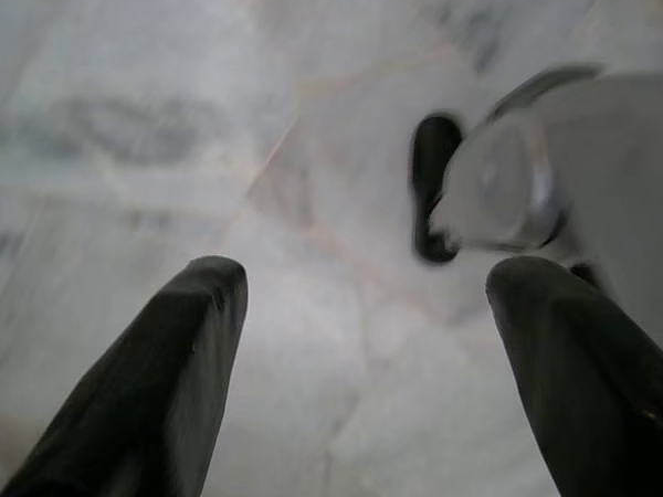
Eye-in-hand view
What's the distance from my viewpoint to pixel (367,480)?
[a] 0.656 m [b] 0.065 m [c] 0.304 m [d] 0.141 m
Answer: [a]
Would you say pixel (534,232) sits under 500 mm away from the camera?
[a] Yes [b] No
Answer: [a]
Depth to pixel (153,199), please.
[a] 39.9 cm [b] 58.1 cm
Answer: [b]
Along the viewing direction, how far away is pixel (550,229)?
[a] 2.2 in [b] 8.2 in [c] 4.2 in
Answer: [b]
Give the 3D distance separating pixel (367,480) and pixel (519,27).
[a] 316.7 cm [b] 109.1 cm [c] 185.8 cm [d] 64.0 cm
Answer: [d]
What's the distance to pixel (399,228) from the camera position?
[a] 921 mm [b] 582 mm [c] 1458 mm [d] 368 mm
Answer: [b]
